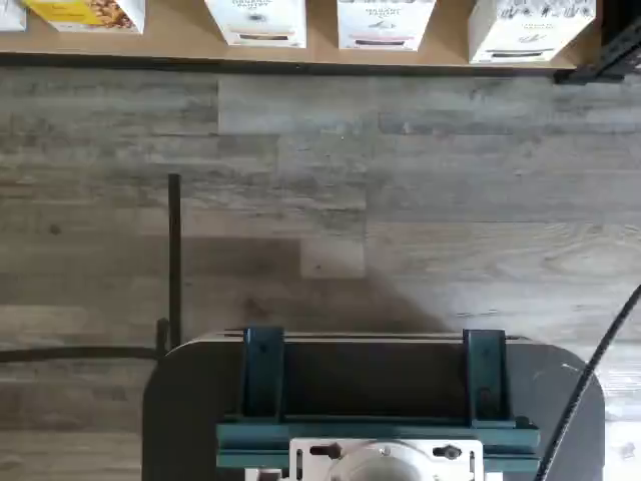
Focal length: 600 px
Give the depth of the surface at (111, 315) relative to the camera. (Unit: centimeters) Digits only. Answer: 100.4
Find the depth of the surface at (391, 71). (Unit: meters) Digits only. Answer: 0.982
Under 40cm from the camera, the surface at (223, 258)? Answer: No
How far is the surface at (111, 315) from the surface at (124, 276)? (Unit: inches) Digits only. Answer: 2.7
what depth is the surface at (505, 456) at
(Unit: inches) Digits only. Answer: 22.0
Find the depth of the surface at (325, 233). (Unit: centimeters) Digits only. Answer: 99.3
